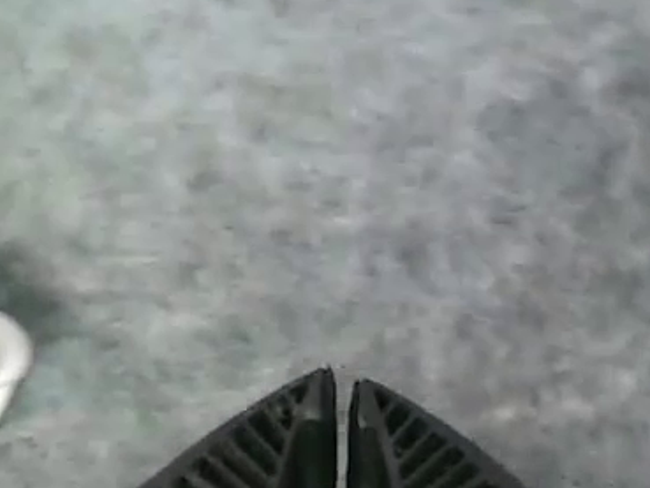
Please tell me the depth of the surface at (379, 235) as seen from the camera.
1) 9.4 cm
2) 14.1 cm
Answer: 2) 14.1 cm
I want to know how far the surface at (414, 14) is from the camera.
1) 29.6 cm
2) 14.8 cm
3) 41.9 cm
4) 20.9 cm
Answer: 2) 14.8 cm
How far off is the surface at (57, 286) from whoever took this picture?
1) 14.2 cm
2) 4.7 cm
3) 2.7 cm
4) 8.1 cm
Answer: 1) 14.2 cm
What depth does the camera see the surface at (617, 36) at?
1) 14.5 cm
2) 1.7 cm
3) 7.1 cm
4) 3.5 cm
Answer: 1) 14.5 cm
